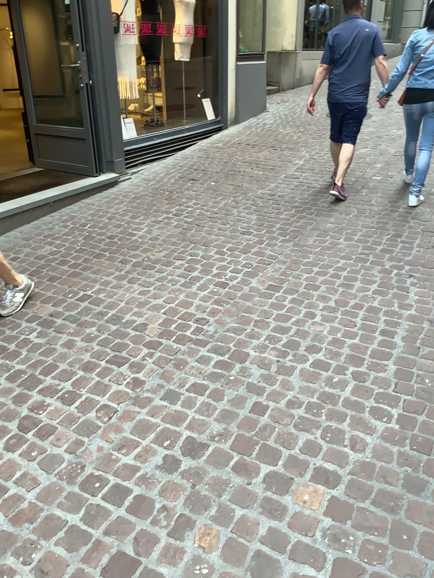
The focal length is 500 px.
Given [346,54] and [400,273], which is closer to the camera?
[400,273]

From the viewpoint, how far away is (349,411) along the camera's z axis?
2.19 meters

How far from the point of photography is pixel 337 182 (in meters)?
4.68

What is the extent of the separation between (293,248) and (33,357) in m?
2.02

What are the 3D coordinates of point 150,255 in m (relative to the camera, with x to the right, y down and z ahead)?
(-0.50, -0.25, 3.70)

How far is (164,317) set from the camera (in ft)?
9.65

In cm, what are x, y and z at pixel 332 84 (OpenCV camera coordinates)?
(103, -182, 440)

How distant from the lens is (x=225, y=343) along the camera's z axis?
2691 mm

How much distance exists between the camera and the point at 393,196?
4634mm

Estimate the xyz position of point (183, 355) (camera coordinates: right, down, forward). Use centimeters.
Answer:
(-18, 35, 262)

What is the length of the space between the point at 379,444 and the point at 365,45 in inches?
140

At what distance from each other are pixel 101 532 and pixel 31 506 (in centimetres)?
31

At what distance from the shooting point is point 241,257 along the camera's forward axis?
3.61 metres

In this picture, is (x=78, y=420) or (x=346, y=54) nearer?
(x=78, y=420)

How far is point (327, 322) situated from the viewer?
2816 millimetres

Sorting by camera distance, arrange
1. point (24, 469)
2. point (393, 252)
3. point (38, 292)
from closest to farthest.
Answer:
point (24, 469), point (38, 292), point (393, 252)

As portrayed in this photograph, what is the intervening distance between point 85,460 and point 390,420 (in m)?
1.29

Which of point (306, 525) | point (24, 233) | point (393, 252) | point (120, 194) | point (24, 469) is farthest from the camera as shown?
point (120, 194)

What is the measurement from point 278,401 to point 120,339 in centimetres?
99

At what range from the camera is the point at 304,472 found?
75.0 inches

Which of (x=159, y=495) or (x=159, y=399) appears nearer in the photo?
(x=159, y=495)

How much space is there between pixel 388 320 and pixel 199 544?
168cm

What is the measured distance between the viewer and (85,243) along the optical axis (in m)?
3.93
